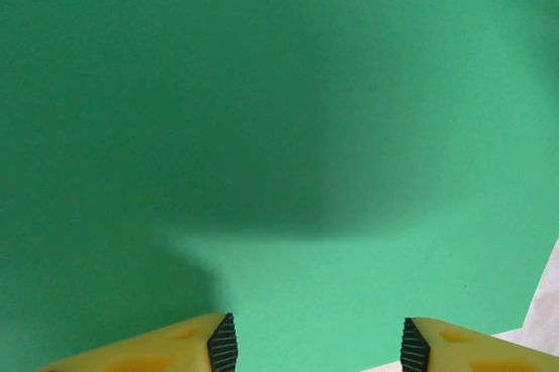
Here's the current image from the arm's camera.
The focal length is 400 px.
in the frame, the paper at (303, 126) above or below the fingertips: above
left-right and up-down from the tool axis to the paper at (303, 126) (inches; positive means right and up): [-0.2, 1.8]
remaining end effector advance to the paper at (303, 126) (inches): 0.7
